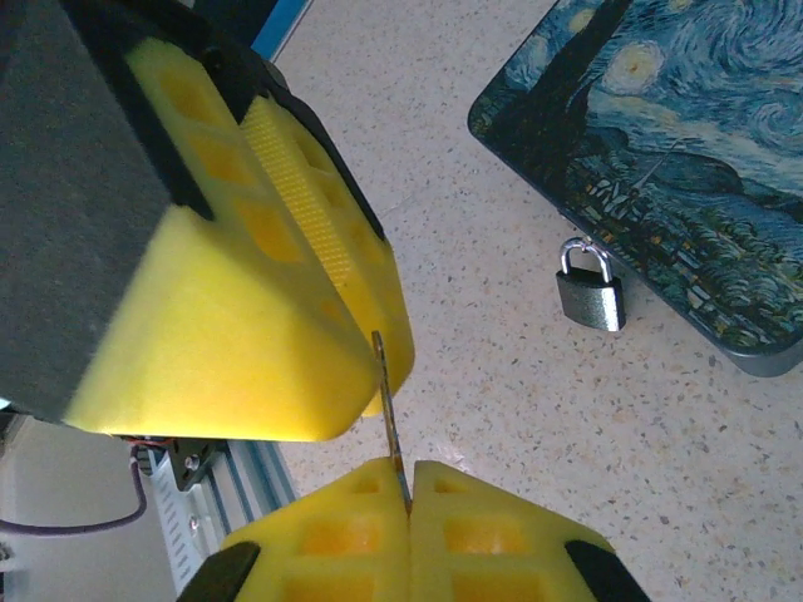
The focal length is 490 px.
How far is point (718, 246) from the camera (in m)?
0.163
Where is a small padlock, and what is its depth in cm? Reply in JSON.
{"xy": [590, 300], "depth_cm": 23.8}
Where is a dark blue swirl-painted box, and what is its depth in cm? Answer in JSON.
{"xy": [678, 188], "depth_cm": 17.6}
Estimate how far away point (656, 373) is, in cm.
23.3
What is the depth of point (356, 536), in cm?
7.2
